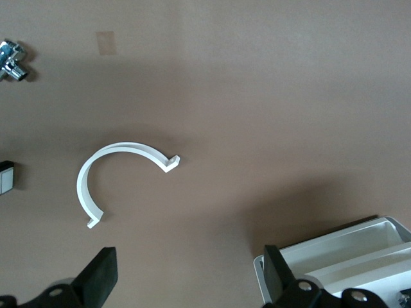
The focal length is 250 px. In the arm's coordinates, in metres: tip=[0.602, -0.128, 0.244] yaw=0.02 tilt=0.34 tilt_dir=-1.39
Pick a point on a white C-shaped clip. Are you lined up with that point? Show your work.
White C-shaped clip: pixel (92, 161)
Going straight down, the gripper lands at: (191, 133)
Offset right in the picture ≈ -0.154 m
Offset up in the picture ≈ -0.036 m
Picture right, in the arm's axes = (cos(yaw), sin(yaw)) = (cos(0.02), sin(0.02)) = (1.000, 0.020)
Picture up, in the arm's axes = (-sin(yaw), cos(yaw)) = (-0.020, 1.000)
Move = offset right * picture right + offset up * picture up = -0.154 * (1.000, 0.020) + (-0.036) * (-0.020, 1.000) = (-0.153, -0.039) m
Goal = tip + move = (0.602, -0.128) + (-0.153, -0.039) = (0.449, -0.167) m
Length of the move = sqrt((-0.153)^2 + (-0.039)^2) = 0.158 m
Lined up (within 0.02 m)? 0.158 >= 0.02, so no
